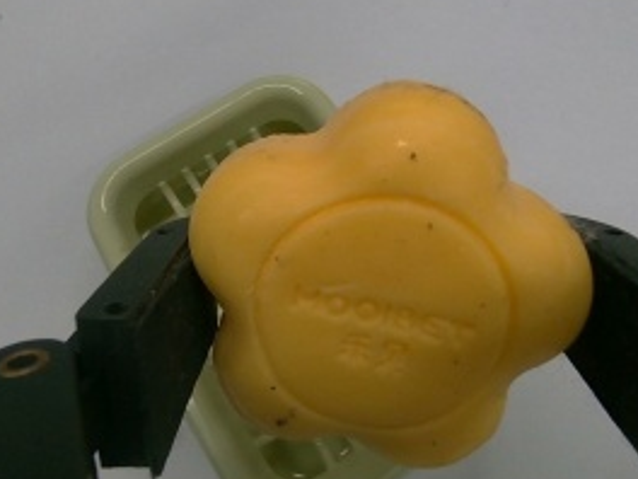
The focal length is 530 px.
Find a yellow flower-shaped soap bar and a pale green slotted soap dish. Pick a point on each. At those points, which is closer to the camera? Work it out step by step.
Yellow flower-shaped soap bar: at (395, 269), depth ≈ 6.9 cm
Pale green slotted soap dish: at (325, 472), depth ≈ 13.8 cm
Compare the depths: 6.9 < 13.8
Closer to the camera: yellow flower-shaped soap bar
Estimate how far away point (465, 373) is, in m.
0.073
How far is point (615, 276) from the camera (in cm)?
7.8
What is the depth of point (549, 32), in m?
0.209
